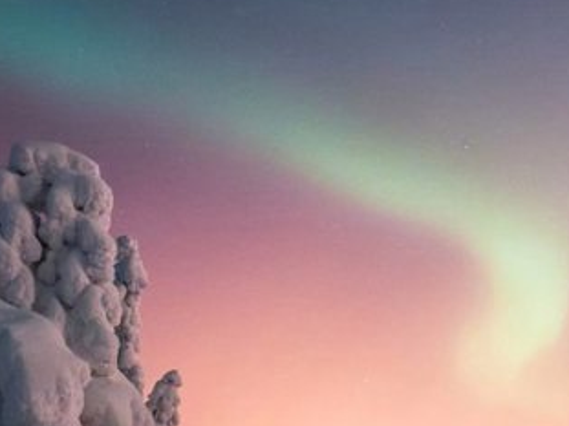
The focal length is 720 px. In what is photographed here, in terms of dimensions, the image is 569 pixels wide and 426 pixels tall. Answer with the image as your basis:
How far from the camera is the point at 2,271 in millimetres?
7267

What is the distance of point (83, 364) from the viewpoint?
659 centimetres

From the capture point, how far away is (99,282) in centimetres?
759

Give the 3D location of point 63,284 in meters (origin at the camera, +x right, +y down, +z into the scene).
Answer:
(-2.07, 0.73, 7.46)

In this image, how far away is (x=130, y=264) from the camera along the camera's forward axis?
1776 centimetres

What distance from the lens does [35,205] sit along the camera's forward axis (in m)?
7.86

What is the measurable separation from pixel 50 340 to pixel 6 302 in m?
1.01

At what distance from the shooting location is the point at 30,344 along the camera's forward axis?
625cm

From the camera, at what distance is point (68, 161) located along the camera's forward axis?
7.96 metres

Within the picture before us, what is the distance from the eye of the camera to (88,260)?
24.8 feet

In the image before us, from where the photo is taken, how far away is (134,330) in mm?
16523

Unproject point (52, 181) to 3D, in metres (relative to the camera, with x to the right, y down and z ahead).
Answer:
(-2.26, -0.27, 7.87)

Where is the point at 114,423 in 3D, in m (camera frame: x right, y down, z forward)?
(-1.53, 1.98, 6.96)

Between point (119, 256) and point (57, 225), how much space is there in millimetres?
10598

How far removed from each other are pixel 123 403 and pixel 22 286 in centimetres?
144

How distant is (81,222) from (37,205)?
1.76 feet

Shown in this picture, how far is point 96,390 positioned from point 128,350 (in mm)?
9371
